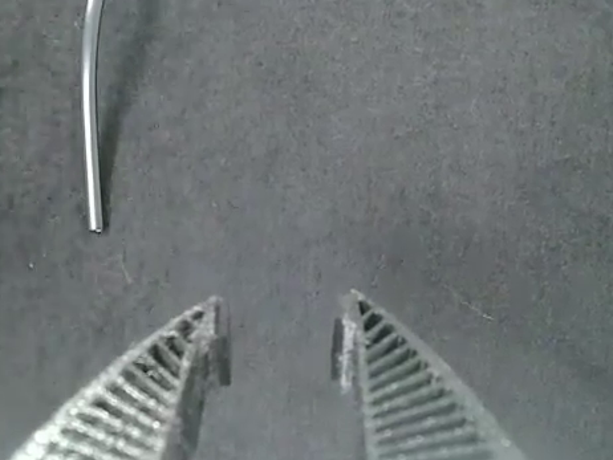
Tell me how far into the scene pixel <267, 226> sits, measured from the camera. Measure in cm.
20
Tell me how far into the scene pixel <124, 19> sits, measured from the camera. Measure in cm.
20
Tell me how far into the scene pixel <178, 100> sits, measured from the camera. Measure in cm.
20
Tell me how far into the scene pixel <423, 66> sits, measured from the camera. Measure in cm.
21
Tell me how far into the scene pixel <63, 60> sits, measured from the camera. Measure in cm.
20
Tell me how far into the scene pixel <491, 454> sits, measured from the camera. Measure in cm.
9
